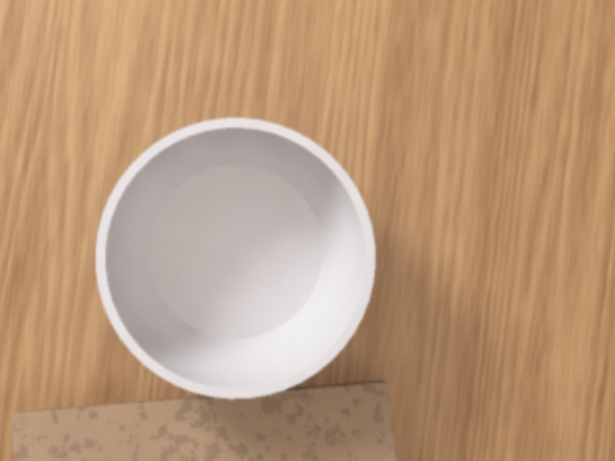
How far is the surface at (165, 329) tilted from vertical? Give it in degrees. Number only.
32
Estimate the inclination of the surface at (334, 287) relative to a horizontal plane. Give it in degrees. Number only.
60
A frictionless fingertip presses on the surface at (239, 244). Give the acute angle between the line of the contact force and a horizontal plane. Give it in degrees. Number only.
90
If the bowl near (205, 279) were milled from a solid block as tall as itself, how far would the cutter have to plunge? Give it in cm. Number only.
3.2
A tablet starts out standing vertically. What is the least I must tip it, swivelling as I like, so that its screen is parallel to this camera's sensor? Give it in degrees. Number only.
84
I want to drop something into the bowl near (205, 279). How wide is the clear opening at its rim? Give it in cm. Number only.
8.9
